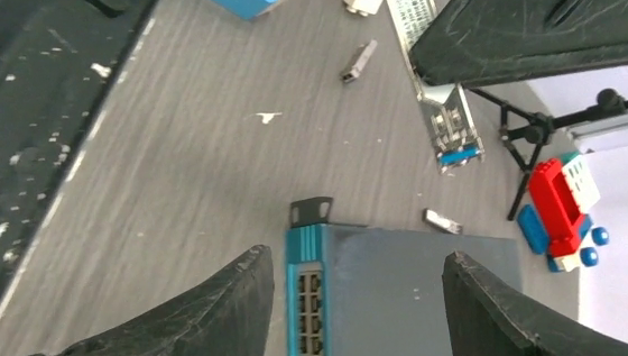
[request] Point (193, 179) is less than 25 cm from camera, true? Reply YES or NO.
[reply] NO
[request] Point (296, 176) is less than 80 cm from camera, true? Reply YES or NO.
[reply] YES
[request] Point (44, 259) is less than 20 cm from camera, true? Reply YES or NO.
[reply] NO
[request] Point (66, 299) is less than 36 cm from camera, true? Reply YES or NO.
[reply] YES
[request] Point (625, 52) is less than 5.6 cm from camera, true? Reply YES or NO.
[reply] NO
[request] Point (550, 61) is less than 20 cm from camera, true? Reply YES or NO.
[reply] YES
